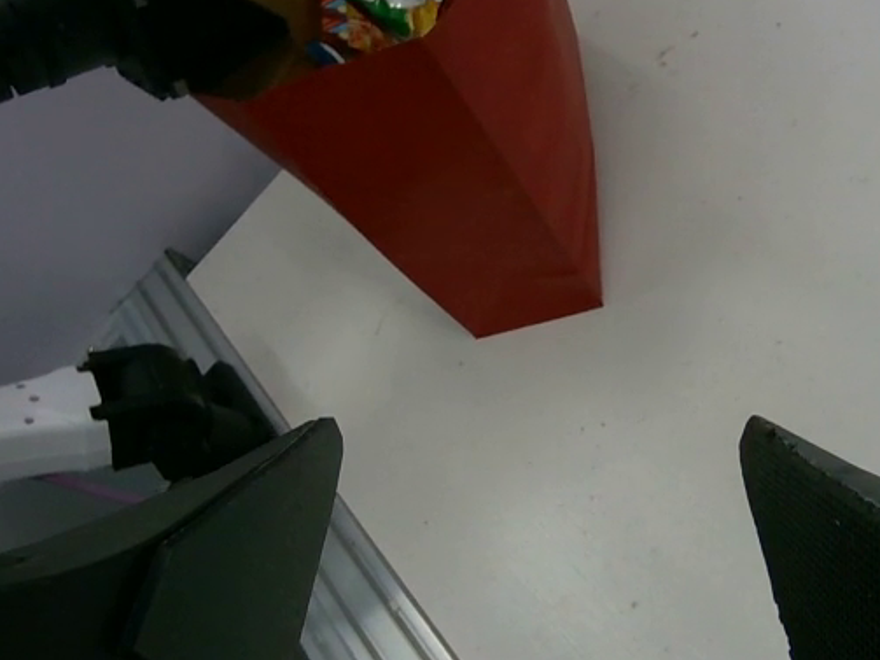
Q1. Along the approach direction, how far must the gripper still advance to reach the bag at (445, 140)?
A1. In the pointing direction, the distance still to close between the jaws and the bag at (445, 140) is 23.3 cm.

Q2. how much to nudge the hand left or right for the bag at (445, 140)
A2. The side-to-side move that centers the gripper on the bag at (445, 140) is 5.1 cm left.

